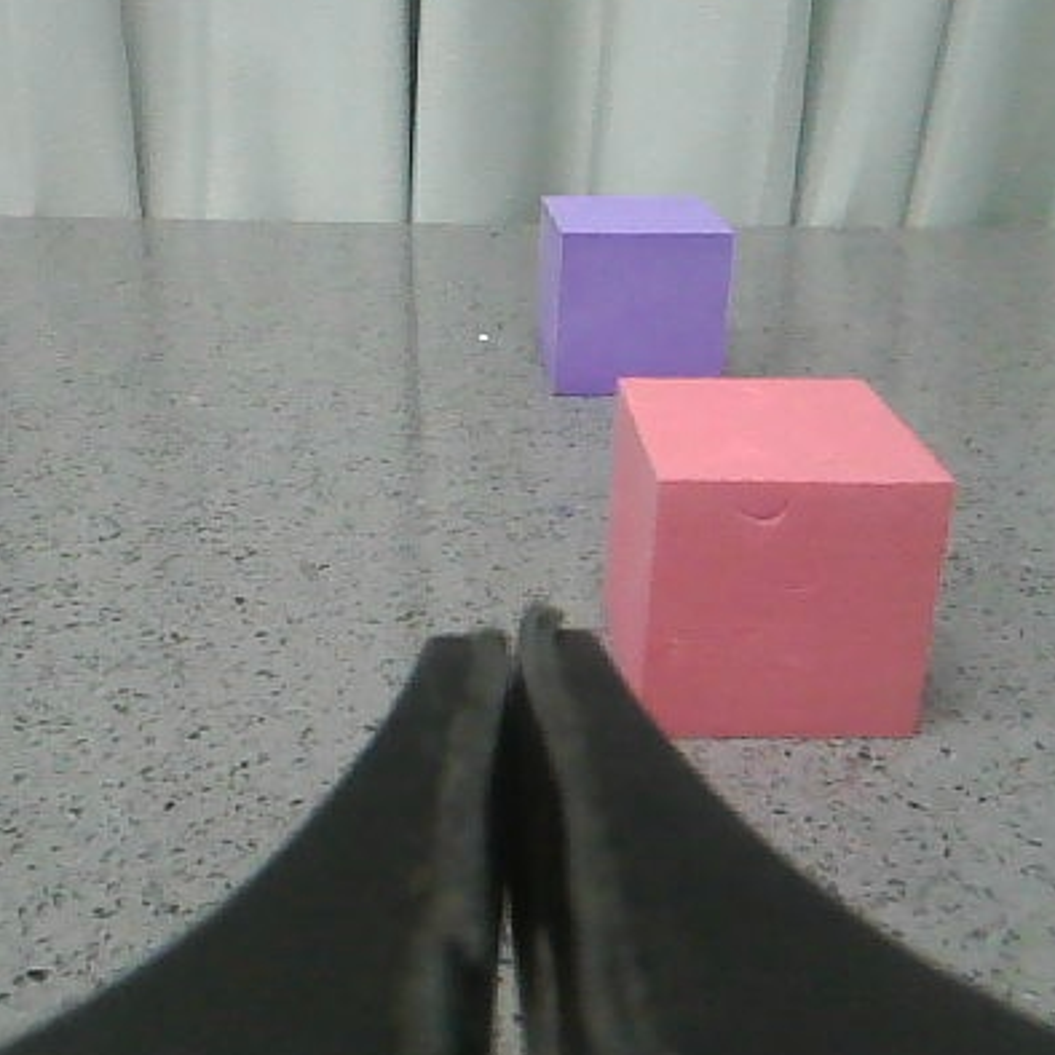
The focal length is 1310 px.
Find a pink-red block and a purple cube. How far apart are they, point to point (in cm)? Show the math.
Pink-red block: pixel (783, 512), depth ≈ 25.9 cm
Purple cube: pixel (633, 266), depth ≈ 45.5 cm
Offset across the image ≈ 7.2 cm
Depth offset = 45.5 − 25.9 = 19.6 cm
Total distance = √(offset across the image² + depth offset²) = √(7.2² + 19.6²) = 20.9 cm
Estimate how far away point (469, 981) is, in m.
0.072
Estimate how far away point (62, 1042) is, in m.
0.062
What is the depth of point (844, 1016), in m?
0.064
